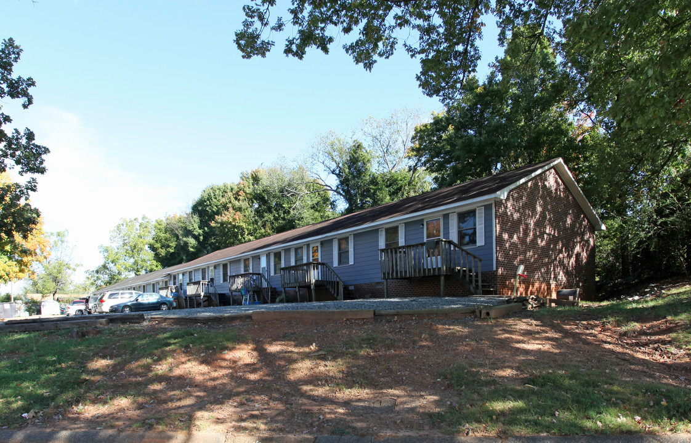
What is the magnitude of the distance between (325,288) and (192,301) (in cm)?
1483

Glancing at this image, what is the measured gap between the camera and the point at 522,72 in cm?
1288

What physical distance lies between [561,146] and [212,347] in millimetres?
21668

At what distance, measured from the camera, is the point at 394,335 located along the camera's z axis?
8.03 metres

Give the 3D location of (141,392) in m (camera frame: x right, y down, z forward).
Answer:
(-2.75, 2.31, 6.32)

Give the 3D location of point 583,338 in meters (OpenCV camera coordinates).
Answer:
(4.06, 2.00, 7.99)

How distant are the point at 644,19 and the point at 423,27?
519 cm

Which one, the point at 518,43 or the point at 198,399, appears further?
the point at 518,43

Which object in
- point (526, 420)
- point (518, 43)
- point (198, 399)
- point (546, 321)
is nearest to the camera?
point (526, 420)

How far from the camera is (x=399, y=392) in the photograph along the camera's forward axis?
5883mm

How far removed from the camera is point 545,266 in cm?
1655

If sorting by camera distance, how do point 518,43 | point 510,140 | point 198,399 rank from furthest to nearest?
point 510,140
point 518,43
point 198,399

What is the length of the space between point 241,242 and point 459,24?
33847 mm

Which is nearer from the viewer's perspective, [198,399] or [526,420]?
[526,420]

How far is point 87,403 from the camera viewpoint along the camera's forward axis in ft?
19.9

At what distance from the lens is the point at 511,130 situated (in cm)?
2519

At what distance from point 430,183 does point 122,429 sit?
36.8 m

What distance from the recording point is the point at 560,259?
1736 cm

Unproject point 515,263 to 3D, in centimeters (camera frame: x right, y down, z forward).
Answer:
(554, 136, 1530)

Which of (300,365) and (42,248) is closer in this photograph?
(300,365)

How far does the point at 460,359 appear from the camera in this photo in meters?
6.76

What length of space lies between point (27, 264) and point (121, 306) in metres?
13.2

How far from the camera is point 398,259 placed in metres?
16.0
